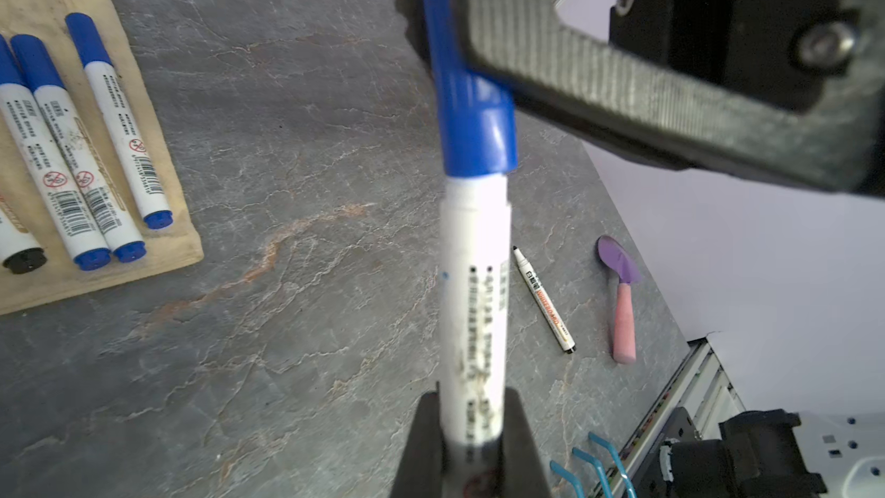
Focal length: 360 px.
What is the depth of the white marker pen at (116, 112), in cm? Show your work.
Real size ≈ 13.8 cm
Edges: (77, 12), (161, 228)
Size in pixels = sqrt((161 - 77)^2 + (228 - 12)^2) = 232 px
Distance from the camera = focal length * real size / size in pixels = 360 * 13.8 / 232 = 21.4 cm
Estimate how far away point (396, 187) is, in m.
0.352
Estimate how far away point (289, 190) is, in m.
0.282
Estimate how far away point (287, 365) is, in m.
0.228
